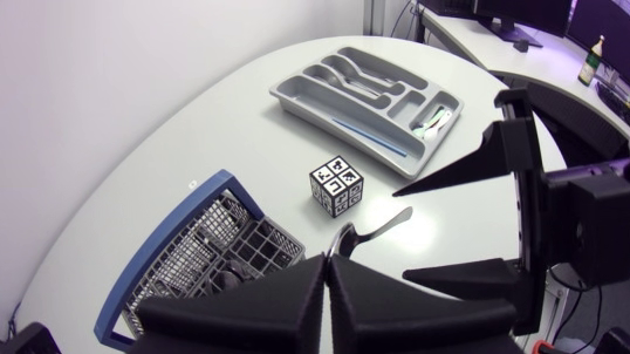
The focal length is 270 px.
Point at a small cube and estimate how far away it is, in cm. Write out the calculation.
Location: (335, 177)
Opposite edges: (320, 167), (353, 204)
Size in pixels = sqrt((353 - 320)^2 + (204 - 167)^2) = 50 px
Actual size ≈ 8.0 cm
Distance = focal length * actual size / size in pixels = 270 * 8.0 / 50 = 43.2 cm
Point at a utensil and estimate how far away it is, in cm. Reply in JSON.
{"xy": [432, 133], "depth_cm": 51.2}
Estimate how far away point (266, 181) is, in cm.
47.9
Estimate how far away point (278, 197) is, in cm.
45.7
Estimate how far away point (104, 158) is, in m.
0.51
